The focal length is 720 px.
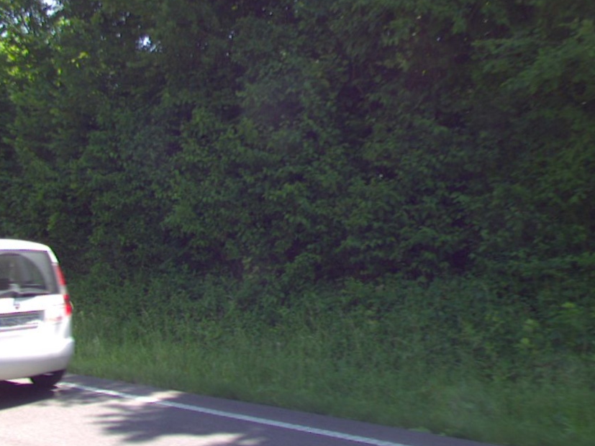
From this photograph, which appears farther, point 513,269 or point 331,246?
point 331,246

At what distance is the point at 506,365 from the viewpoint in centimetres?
843

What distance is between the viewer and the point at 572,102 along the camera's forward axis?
9.98 m

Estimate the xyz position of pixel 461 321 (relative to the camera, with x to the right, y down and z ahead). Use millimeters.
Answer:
(2199, 1306, 10043)

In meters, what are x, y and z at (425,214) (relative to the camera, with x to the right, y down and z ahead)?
(1.87, -0.11, 10.94)

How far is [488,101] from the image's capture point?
1041 centimetres

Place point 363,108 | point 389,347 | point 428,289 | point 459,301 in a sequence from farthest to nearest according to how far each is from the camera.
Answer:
point 363,108 > point 428,289 > point 459,301 > point 389,347

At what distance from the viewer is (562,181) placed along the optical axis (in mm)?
9786

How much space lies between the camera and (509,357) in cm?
876

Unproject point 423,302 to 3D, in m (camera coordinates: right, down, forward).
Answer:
(1.75, 1.10, 10.44)

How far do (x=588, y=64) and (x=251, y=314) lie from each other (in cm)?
604

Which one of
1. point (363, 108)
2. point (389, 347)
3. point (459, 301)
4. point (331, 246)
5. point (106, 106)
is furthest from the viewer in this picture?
point (106, 106)

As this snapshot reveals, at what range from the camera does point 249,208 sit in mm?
12757

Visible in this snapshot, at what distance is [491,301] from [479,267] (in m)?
0.96

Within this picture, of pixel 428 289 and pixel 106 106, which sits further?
pixel 106 106

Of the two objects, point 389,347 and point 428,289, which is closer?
point 389,347

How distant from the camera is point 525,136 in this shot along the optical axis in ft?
33.8

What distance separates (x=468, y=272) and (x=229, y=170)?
4.48 metres

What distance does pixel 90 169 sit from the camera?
53.2 ft

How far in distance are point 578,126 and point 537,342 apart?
9.09 ft

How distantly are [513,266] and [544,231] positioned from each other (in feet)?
1.97

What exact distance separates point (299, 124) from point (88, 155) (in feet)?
18.5

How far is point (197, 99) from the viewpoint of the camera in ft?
44.2
